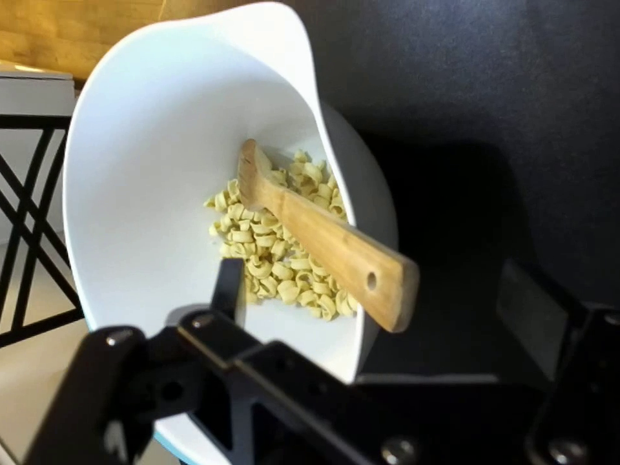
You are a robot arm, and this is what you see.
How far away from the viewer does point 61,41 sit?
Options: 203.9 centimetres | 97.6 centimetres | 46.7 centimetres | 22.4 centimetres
203.9 centimetres
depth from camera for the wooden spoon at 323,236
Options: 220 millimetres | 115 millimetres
220 millimetres
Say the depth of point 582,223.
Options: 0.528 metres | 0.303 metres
0.303 metres
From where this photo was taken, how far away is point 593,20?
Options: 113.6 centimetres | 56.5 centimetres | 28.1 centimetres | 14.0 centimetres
28.1 centimetres
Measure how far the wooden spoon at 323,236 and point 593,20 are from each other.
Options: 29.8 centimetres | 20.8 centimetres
20.8 centimetres
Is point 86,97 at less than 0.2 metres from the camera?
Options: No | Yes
No
